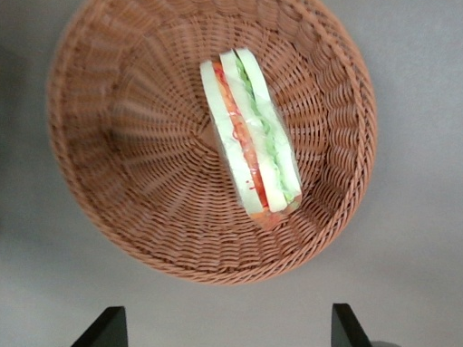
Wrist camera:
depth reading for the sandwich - 11 inches
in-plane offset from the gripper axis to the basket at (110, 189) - 6 inches to the left; 1 inch up
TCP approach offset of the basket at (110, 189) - 8 inches
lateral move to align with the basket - 6 inches to the left
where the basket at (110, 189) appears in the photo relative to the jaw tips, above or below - above
